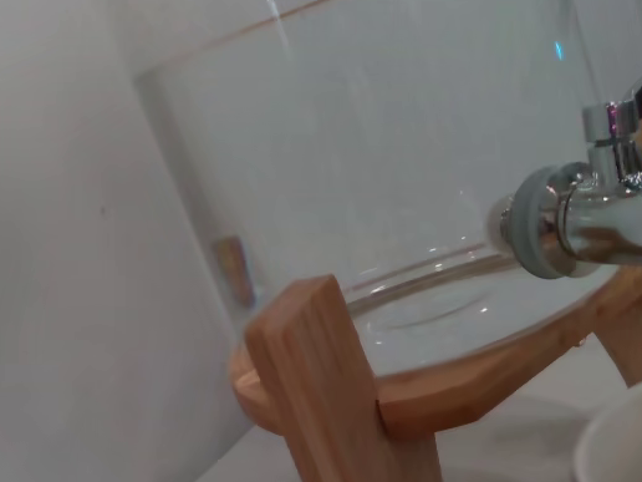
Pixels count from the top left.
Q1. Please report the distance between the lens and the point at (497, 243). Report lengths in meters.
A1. 0.237 meters.

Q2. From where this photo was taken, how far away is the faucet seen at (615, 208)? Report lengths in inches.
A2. 8.0 inches.

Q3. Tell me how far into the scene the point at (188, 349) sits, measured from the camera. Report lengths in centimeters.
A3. 45.4 centimeters.

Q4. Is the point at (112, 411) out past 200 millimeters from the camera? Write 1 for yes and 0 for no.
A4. 1

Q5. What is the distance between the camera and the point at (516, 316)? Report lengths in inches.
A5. 9.5 inches.

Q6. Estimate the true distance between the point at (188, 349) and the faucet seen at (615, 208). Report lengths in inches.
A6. 12.0 inches.

